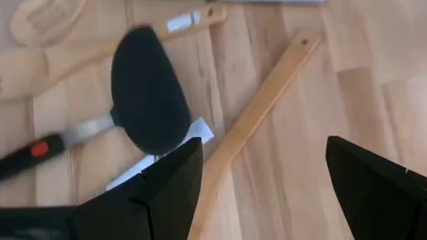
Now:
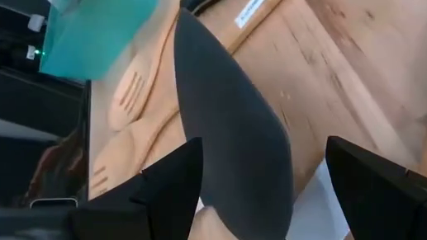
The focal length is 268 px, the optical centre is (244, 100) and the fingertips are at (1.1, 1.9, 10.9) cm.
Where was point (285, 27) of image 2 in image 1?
[195, 45]
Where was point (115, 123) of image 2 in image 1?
[19, 34]
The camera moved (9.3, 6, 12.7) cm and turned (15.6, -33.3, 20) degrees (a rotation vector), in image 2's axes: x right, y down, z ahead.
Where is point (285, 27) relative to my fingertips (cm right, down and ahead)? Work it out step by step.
Same point in image 1: (195, 45)
Lens distortion: small
With the camera's turn undone = (195, 45) rotated by (-15.6, 33.3, -20) degrees = (351, 111)
Parallax in y = 111 - 27 = 84 px
Pixels from centre = 111 - 100 = 11 px
Depth = (focal length * move down - pixels from centre * move ahead) / parallax = (268 * 6 - 11 * 12.7) / 84 = (1608 - 139.7) / 84 = 1468.3 / 84 = 17.5 cm
Right of the camera = (x - centre x) * depth / focal length = (285 - 244) * 17.5 / 268 = 2.7 cm
Down from the camera = (y - centre y) * depth / focal length = (27 - 100) * 17.5 / 268 = -4.8 cm
Offset = (right, down, depth) - fingertips = (2.7, -4.8, 17.5) - (1.1, 1.9, 10.9) = (1.6, -6.7, 6.6) cm
Would the fingertips close on that exact spot? no
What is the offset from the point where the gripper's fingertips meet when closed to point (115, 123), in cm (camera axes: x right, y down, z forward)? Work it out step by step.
Same point in image 1: (19, 34)
Lens distortion: small
With the camera's turn undone = (19, 34) rotated by (-15.6, 33.3, -20) degrees = (215, 154)
Parallax in x = 215 - 115 = 100 px
Pixels from centre = 215 - 244 = -29 px
Depth = (focal length * move right - pixels from centre * move ahead) / parallax = (268 * 9.3 - (-29) * 12.7) / 100 = (2492.4 - (-368.3)) / 100 = 2860.7 / 100 = 28.6 cm
Right of the camera = (x - centre x) * depth / focal length = (115 - 244) * 28.6 / 268 = -13.8 cm
Down from the camera = (y - centre y) * depth / focal length = (123 - 100) * 28.6 / 268 = 2.5 cm
Offset = (right, down, depth) - fingertips = (-13.8, 2.5, 28.6) - (1.1, 1.9, 10.9) = (-14.9, 0.6, 17.7) cm
Would the fingertips close on that exact spot? no
